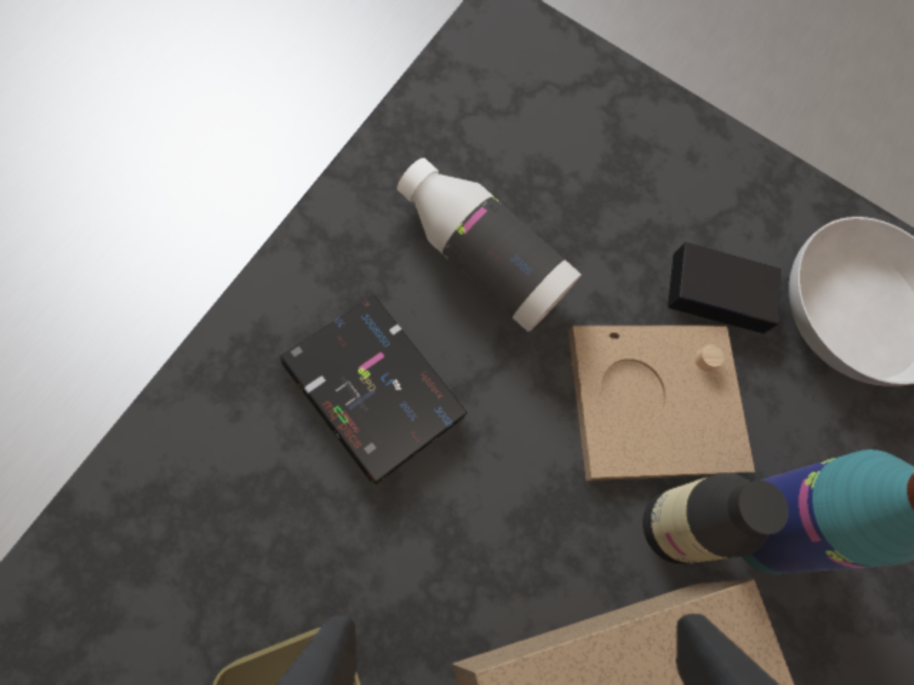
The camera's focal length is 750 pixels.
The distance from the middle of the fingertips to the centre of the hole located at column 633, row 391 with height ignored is 23.0 cm.
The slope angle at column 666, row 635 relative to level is 0 deg.
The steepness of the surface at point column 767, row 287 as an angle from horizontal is 0 deg.
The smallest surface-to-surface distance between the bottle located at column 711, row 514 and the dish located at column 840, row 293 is 14.9 cm.
